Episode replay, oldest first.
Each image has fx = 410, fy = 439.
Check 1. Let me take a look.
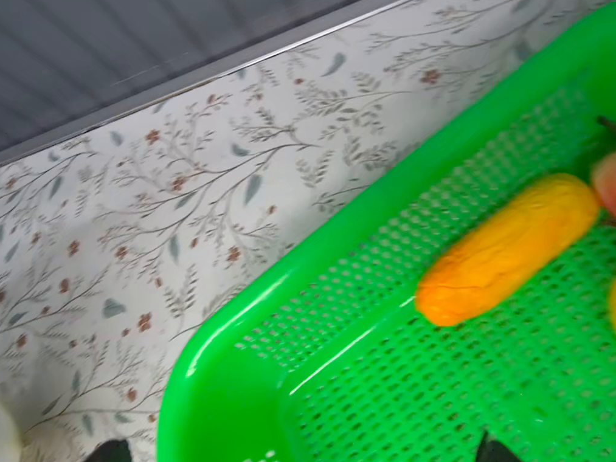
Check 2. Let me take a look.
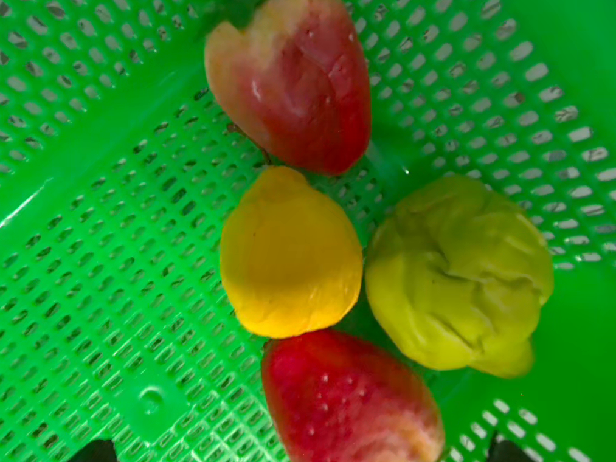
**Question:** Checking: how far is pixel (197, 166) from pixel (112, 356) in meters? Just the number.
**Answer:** 0.088

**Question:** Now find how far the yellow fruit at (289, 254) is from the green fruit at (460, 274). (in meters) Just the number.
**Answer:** 0.057

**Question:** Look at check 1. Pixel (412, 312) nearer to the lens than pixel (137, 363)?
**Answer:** yep

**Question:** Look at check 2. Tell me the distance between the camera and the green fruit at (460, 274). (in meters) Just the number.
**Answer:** 0.137

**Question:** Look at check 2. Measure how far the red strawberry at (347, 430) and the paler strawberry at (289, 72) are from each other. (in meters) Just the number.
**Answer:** 0.122

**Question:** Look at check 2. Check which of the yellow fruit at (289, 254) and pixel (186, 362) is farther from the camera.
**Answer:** pixel (186, 362)

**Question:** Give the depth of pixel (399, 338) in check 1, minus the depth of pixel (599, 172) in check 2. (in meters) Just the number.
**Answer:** 0.162

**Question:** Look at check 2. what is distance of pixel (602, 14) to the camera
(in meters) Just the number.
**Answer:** 0.107

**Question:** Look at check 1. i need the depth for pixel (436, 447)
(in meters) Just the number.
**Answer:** 0.263

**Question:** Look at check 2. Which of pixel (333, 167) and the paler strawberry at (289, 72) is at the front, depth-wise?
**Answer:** paler strawberry at (289, 72)

